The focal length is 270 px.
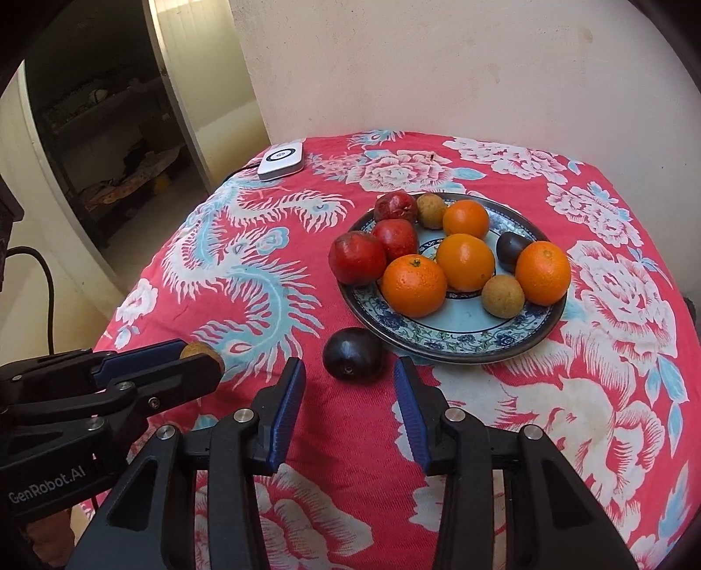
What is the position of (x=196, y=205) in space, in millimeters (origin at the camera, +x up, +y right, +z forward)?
(644, -1115, 1633)

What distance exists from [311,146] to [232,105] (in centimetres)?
138.4

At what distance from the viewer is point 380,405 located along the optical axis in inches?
4.70

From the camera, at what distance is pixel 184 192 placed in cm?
190.7

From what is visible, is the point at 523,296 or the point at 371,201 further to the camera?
the point at 371,201

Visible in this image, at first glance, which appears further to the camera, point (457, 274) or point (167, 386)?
point (457, 274)

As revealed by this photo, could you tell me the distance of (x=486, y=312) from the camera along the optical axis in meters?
0.14

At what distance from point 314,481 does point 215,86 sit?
1731mm

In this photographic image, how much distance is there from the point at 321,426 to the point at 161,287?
0.674 feet

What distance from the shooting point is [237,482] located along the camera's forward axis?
0.05 m

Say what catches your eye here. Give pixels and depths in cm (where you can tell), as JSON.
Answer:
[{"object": "blue-patterned plate", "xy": [460, 341], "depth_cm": 12.6}, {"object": "dark plum", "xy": [353, 354], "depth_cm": 11.8}, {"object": "plain cream wall", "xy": [438, 66]}]

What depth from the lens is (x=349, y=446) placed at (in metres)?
0.11

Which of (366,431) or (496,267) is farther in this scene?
(496,267)

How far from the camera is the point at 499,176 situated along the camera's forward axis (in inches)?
9.60

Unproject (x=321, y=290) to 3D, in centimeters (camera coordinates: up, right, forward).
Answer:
(0.3, -1.9, 17.1)

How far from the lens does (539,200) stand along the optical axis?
208mm

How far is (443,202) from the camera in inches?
6.95

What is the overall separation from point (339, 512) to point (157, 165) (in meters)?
3.04
